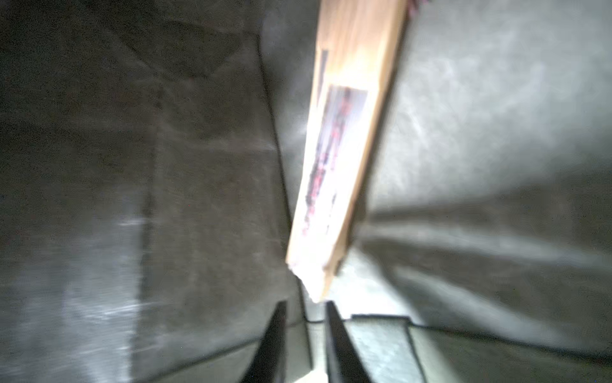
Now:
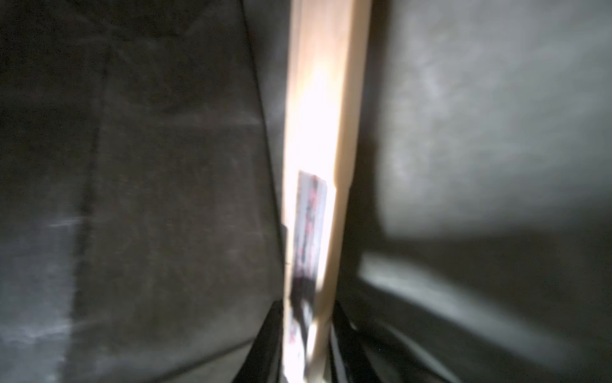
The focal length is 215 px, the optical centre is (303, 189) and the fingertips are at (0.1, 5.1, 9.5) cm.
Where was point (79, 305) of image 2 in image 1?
[144, 289]
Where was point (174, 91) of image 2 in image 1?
[206, 121]
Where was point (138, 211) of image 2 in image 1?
[183, 217]
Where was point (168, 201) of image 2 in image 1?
[204, 210]
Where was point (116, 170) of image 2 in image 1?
[167, 183]
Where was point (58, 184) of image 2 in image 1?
[126, 192]
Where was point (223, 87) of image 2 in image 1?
[245, 118]
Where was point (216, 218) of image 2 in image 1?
[243, 226]
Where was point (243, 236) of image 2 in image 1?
[264, 241]
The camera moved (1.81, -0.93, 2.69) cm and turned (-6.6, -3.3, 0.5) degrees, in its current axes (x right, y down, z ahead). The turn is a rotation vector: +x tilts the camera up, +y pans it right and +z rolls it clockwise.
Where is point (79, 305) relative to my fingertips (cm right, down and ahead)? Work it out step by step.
Same point in image 1: (144, 289)
Lens distortion: small
With the camera's turn undone = (144, 289) rotated by (6.6, 3.3, -0.5) degrees = (169, 258)
Shift in x = 169 - 79 = 90 px
Pixels from centre = 169 - 303 = -134 px
Depth = (focal length * move right - pixels from centre * move ahead) / shift = (215 * 1.81 - (-134) * 2.69) / 90 = (389.15 - (-360.46)) / 90 = 749.61 / 90 = 8.3 cm
Right of the camera ≈ -8.7 cm
Down from the camera ≈ 4.2 cm
From the fingertips = (right, down, depth) - fingertips = (-8.7, 4.2, 8.3) - (0.1, 5.1, 9.5) = (-8.8, -0.9, -1.2) cm
Is that point where the fingertips would close? no
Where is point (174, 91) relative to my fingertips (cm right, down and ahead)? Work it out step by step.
Same point in image 1: (206, 121)
Lens distortion: small
With the camera's turn undone = (206, 121) rotated by (6.6, 3.3, -0.5) degrees = (216, 96)
Shift in x = 216 - 174 = 42 px
Pixels from centre = 216 - 303 = -87 px
Depth = (focal length * move right - pixels from centre * move ahead) / shift = (215 * 1.81 - (-87) * 2.69) / 42 = (389.15 - (-234.03)) / 42 = 623.18 / 42 = 14.8 cm
Right of the camera ≈ -8.9 cm
Down from the camera ≈ -6.4 cm
From the fingertips = (right, down, depth) - fingertips = (-8.9, -6.4, 14.8) - (0.1, 5.1, 9.5) = (-9.0, -11.5, 5.3) cm
Is that point where the fingertips would close? no
